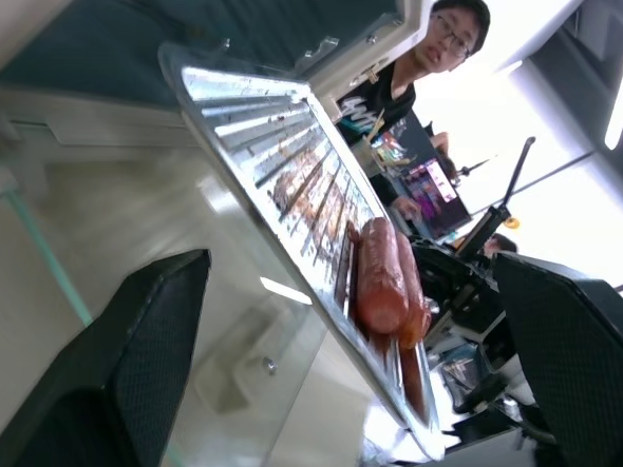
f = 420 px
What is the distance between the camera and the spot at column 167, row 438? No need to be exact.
0.08 m
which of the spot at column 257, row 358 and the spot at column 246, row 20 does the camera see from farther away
the spot at column 246, row 20
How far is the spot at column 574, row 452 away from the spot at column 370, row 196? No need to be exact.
0.29 m
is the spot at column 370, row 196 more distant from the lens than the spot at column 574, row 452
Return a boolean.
true
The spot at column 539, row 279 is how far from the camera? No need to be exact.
0.08 m
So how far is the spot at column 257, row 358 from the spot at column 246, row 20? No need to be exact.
0.29 m
